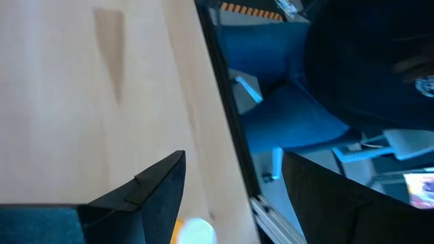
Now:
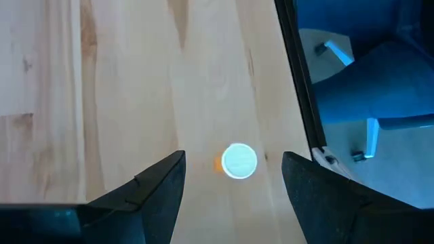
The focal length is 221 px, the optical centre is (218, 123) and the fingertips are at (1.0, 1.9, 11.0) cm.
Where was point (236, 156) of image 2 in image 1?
[193, 235]
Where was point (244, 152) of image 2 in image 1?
[200, 229]
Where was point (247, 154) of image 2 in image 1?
[204, 231]
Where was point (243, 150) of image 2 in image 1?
[199, 227]
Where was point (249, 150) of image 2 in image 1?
[204, 224]
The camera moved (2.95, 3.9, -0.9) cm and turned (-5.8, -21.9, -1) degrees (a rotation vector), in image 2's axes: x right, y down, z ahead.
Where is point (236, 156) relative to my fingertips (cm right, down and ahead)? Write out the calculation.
Match in image 1: (193, 235)
Lens distortion: small
Without the rotation = (193, 235) rotated by (5.8, 21.9, 1) degrees = (277, 211)
Parallax in y = 211 - 156 = 55 px
Pixels from centre = 211 - 123 = 88 px
Depth = (focal length · move down - pixels from centre · move ahead) / parallax = (221 · 3.9 - 88 · (-0.9)) / 55 = (861.9 - (-79.2)) / 55 = 941.1 / 55 = 17.1 cm
Right of the camera = (x - centre x) · depth / focal length = (236 - 218) · 17.1 / 221 = 1.4 cm
Down from the camera = (y - centre y) · depth / focal length = (156 - 123) · 17.1 / 221 = 2.6 cm
Offset = (right, down, depth) - fingertips = (1.4, 2.6, 17.1) - (1.0, 1.9, 11.0) = (0.4, 0.7, 6.1) cm
Would the fingertips close on that exact spot? no
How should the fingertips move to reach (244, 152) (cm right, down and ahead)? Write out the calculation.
Match in image 1: (200, 229)
Lens distortion: small
Without the rotation = (200, 229) rotated by (5.8, 21.9, 1) degrees = (284, 207)
Parallax in y = 207 - 152 = 55 px
Pixels from centre = 207 - 123 = 84 px
Depth = (focal length · move down - pixels from centre · move ahead) / parallax = (221 · 3.9 - 84 · (-0.9)) / 55 = (861.9 - (-75.6)) / 55 = 937.5 / 55 = 17.0 cm
Right of the camera = (x - centre x) · depth / focal length = (244 - 218) · 17.0 / 221 = 2.0 cm
Down from the camera = (y - centre y) · depth / focal length = (152 - 123) · 17.0 / 221 = 2.2 cm
Offset = (right, down, depth) - fingertips = (2.0, 2.2, 17.0) - (1.0, 1.9, 11.0) = (1.0, 0.3, 6.0) cm
Would the fingertips close on that exact spot? no
